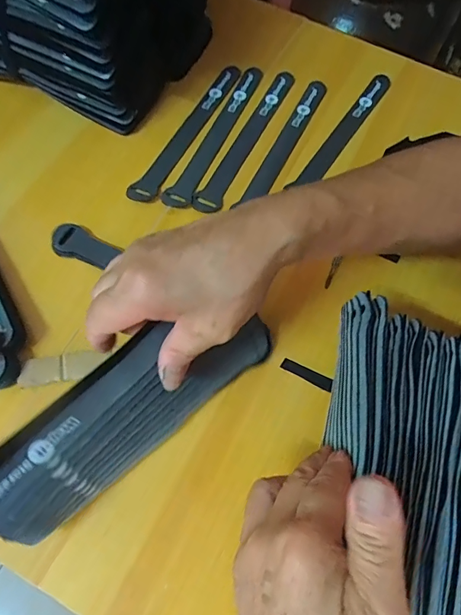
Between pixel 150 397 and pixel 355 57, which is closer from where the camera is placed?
pixel 150 397

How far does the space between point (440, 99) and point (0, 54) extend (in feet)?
1.552

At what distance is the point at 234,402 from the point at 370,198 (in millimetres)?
171

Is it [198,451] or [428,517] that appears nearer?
[428,517]

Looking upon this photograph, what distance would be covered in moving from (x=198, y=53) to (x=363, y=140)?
0.883ft

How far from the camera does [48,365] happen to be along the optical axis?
1.070 ft

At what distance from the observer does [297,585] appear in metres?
0.170

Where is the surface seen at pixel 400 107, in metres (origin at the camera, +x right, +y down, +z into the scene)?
(0.214, -0.252, 0.545)

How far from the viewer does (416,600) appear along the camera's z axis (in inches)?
8.38

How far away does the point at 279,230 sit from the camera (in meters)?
0.222

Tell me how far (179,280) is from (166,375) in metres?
0.071

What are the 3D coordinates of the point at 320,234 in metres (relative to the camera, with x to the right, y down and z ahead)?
(0.049, -0.040, 0.235)

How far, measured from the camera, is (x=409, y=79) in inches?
19.81

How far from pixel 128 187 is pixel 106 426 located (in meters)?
0.225

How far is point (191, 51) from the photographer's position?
452mm

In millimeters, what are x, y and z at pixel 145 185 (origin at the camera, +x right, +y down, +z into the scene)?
(-77, -111, 394)

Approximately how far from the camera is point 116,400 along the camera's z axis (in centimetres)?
25.1

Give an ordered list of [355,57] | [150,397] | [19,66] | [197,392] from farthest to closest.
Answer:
[355,57], [19,66], [197,392], [150,397]

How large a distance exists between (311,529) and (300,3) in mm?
1033

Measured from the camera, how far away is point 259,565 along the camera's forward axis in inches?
7.36

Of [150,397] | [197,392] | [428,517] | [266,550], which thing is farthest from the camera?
[197,392]

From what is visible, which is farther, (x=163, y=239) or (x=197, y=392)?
(x=197, y=392)

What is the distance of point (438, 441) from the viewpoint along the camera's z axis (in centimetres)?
23.9
